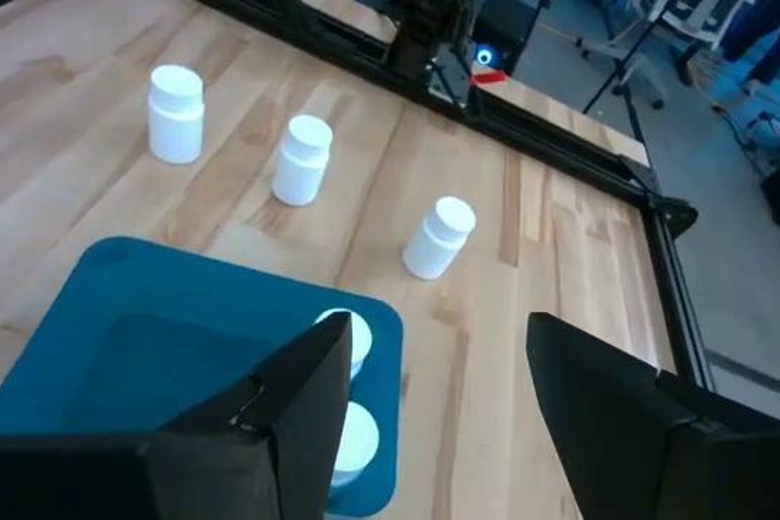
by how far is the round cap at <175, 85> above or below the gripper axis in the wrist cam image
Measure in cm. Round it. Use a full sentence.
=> In the end effector frame, the vertical misalignment between the approach axis and the round cap at <175, 85> is 5 centimeters up.
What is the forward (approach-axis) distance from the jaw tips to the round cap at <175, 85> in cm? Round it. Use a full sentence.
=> The round cap at <175, 85> lies ahead of the gripper tips, along the gripper axis, by 28 centimeters.
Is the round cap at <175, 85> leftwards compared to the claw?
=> Yes
